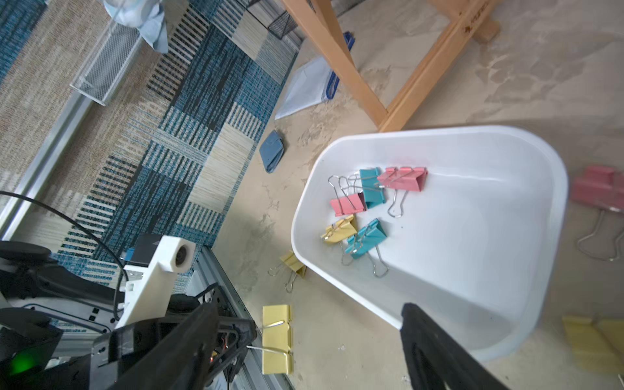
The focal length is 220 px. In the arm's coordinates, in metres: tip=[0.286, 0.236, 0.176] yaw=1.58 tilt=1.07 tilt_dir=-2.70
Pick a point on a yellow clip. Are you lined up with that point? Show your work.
Yellow clip: at (343, 229)
Where the gripper would land if it went straight down: (414, 314)
Gap right in the image ≈ -0.075 m
Gap up in the image ≈ 0.096 m
Image right, in the arm's axes = (cos(yaw), sin(yaw)) = (cos(1.58), sin(1.58)) = (-0.009, 1.000)
Image up, in the arm's axes = (-sin(yaw), cos(yaw)) = (-1.000, -0.009)
Move = gap right × image right + gap up × image up = -0.075 × (-0.009, 1.000) + 0.096 × (-1.000, -0.009) = (-0.095, -0.076) m
Target = tip + move = (0.286, 0.236) + (-0.095, -0.076) = (0.191, 0.160) m
Distance to move = √((-0.095)² + (-0.076)²) = 0.122 m
Lined up (within 0.02 m)? 0.122 ≥ 0.02, so no
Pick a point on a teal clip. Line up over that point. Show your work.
Teal clip: at (369, 237)
Where the gripper would land if it went straight down: (414, 314)
Gap right in the image ≈ -0.037 m
Gap up in the image ≈ 0.077 m
Image right, in the arm's axes = (cos(yaw), sin(yaw)) = (cos(1.58), sin(1.58)) = (-0.009, 1.000)
Image up, in the arm's axes = (-sin(yaw), cos(yaw)) = (-1.000, -0.009)
Move = gap right × image right + gap up × image up = -0.037 × (-0.009, 1.000) + 0.077 × (-1.000, -0.009) = (-0.077, -0.038) m
Target = tip + move = (0.286, 0.236) + (-0.077, -0.038) = (0.209, 0.198) m
Distance to move = √((-0.077)² + (-0.038)²) = 0.086 m
Already lined up (within 0.02 m)? 0.086 ≥ 0.02, so no
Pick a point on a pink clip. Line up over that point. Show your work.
Pink clip: at (406, 177)
Where the gripper would land if it went straight down: (414, 314)
Gap right in the image ≈ 0.018 m (as if seen from straight overhead; perspective puts the point's pixel left of the landing spot)
Gap up in the image ≈ 0.136 m
Image right, in the arm's axes = (cos(yaw), sin(yaw)) = (cos(1.58), sin(1.58)) = (-0.009, 1.000)
Image up, in the arm's axes = (-sin(yaw), cos(yaw)) = (-1.000, -0.009)
Move = gap right × image right + gap up × image up = 0.018 × (-0.009, 1.000) + 0.136 × (-1.000, -0.009) = (-0.136, 0.017) m
Target = tip + move = (0.286, 0.236) + (-0.136, 0.017) = (0.150, 0.253) m
Distance to move = √((-0.136)² + 0.017²) = 0.137 m
Already lined up (within 0.02 m)? 0.137 ≥ 0.02, so no
